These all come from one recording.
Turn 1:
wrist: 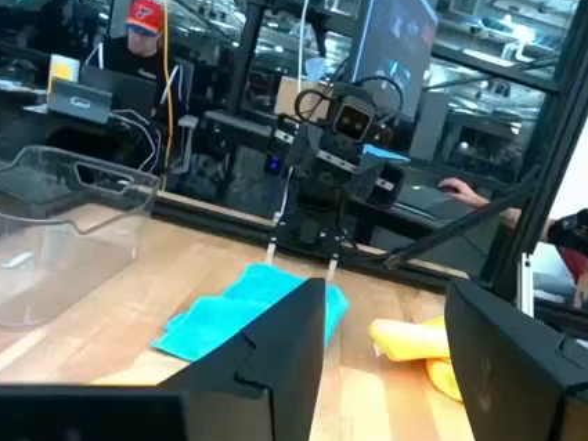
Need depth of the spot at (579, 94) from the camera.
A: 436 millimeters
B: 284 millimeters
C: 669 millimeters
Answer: C: 669 millimeters
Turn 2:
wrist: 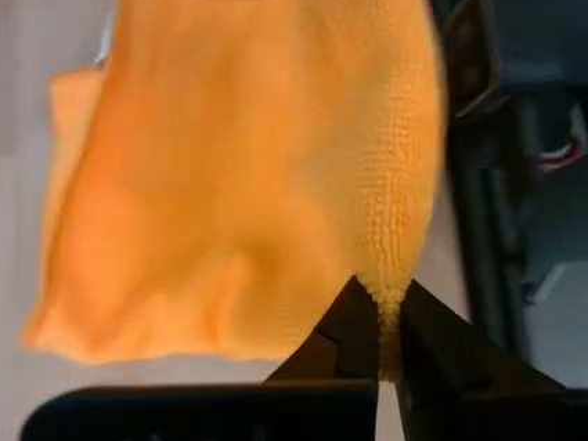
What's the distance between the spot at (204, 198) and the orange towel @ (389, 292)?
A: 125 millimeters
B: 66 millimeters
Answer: A: 125 millimeters
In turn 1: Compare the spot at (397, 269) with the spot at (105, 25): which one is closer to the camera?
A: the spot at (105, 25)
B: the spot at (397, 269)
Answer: B: the spot at (397, 269)
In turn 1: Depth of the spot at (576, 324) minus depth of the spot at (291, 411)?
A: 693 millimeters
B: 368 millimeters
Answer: A: 693 millimeters
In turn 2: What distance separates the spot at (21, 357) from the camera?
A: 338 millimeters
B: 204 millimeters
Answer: B: 204 millimeters
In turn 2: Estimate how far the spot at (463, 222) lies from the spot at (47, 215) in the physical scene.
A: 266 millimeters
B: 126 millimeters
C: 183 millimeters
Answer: C: 183 millimeters
